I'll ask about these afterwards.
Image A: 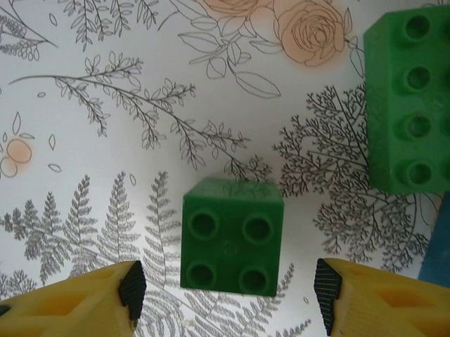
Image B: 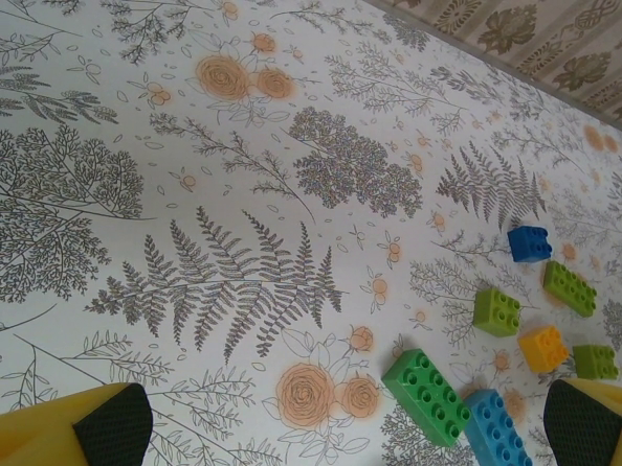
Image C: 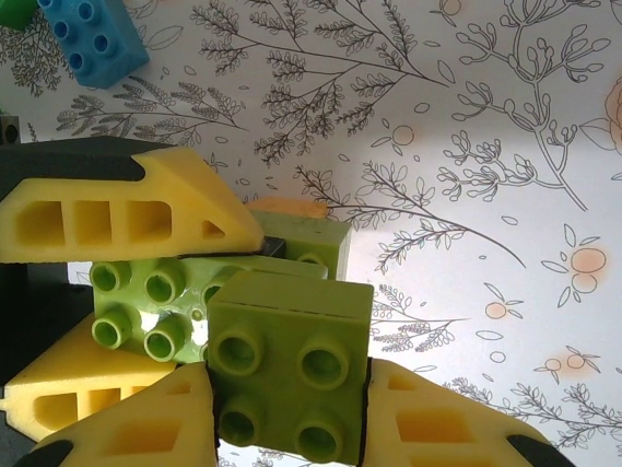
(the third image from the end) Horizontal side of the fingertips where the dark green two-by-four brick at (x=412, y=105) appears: right
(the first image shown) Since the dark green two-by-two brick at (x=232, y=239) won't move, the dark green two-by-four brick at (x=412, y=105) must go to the left in the image to meet it.
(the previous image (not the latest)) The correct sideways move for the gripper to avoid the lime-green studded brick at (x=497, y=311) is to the left.
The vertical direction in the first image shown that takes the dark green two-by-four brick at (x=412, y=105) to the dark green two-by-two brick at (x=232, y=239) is down.
